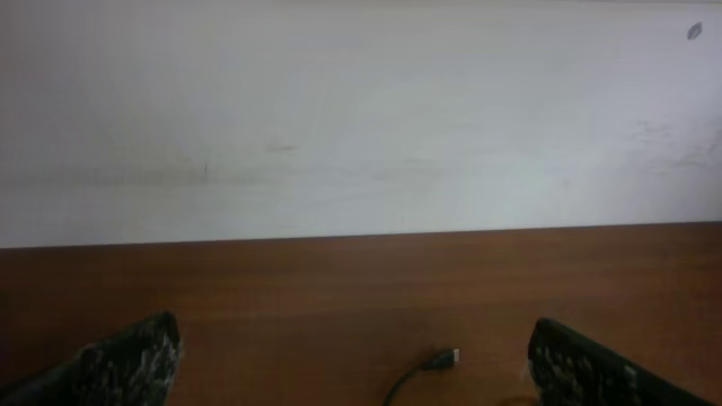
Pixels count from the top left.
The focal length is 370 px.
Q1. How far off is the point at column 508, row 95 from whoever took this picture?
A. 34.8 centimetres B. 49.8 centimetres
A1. B

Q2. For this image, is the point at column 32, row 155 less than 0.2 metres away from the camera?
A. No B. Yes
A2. A

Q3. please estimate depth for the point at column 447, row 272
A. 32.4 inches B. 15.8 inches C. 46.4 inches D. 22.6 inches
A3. D

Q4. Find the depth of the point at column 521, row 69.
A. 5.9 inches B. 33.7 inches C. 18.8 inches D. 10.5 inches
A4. C

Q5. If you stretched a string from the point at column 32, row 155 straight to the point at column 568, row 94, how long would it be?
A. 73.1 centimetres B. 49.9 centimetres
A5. A

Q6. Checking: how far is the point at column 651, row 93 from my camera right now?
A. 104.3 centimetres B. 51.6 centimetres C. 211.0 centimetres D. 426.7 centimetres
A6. B

